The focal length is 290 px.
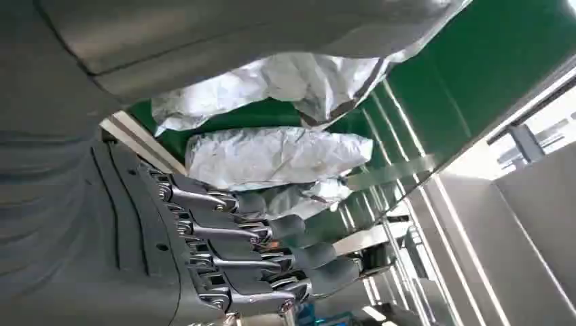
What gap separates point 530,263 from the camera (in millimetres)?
2752

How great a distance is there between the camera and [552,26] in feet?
1.632

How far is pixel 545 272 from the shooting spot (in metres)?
2.704

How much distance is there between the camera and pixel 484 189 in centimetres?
300.9

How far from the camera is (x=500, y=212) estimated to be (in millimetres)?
2922
